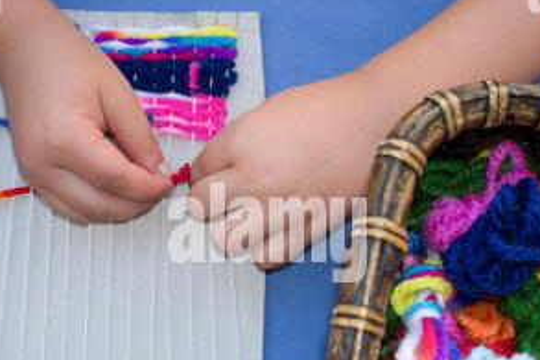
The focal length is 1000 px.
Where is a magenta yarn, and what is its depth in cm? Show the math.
Pixel: (472, 204)
Edge pixels: (428, 242), (522, 154)
Span in pixels = √((522 − 428)² + (242 − 154)²) = 129 px
Actual span ≈ 7.0 cm
Distance = focal length × actual span ÷ span in pixels = 1000 × 7.0 ÷ 129 = 54.3 cm
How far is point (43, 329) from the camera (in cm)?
62.4
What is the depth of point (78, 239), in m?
0.644
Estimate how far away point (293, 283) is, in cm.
64.6
